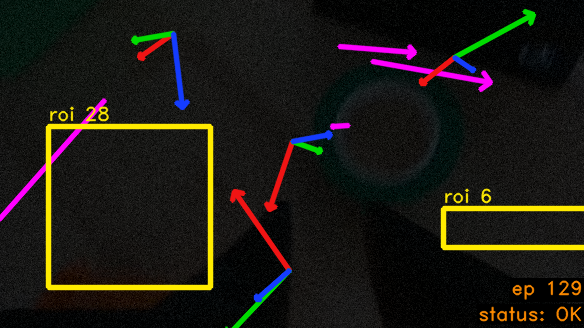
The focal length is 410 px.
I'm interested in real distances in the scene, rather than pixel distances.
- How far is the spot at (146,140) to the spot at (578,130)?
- I'd say 20.7 centimetres.
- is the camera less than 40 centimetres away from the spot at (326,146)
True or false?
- True
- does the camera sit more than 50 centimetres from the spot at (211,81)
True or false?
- False
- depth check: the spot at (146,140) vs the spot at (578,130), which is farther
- The spot at (146,140), by depth.
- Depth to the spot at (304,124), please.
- The depth is 20.4 centimetres.
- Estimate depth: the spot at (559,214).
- Looks like 17.4 centimetres.
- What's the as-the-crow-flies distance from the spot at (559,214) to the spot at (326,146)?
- It comes to 10.4 centimetres.
